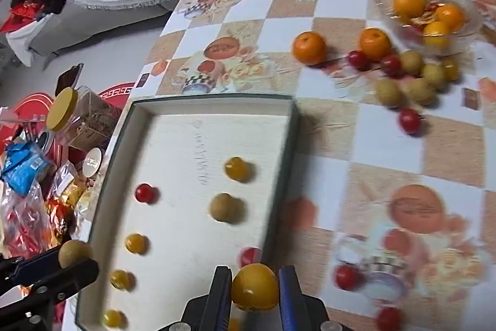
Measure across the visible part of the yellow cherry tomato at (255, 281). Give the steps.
Actual span ≈ 2.1 cm
Edge pixels: (255, 263), (255, 310)
Span in the image = 310 - 263 = 47 px
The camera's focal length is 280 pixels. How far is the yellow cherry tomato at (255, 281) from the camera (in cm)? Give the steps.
Distance from the camera = focal length · actual span / span in the image = 280 · 2.1 / 47 = 12.5 cm
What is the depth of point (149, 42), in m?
1.30
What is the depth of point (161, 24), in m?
1.31
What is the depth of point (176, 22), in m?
0.39
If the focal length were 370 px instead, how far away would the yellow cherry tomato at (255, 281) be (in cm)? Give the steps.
Distance from the camera = focal length · actual span / span in the image = 370 · 2.1 / 47 = 16.5 cm
